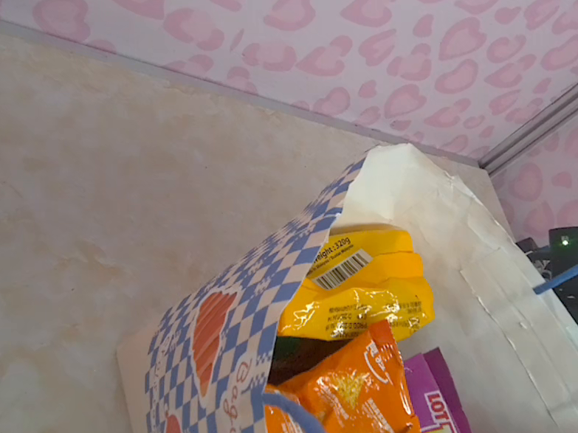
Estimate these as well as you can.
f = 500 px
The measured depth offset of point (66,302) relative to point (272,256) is 0.18 m.
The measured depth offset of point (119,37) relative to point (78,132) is 0.08 m.
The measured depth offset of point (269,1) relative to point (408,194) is 0.23 m.
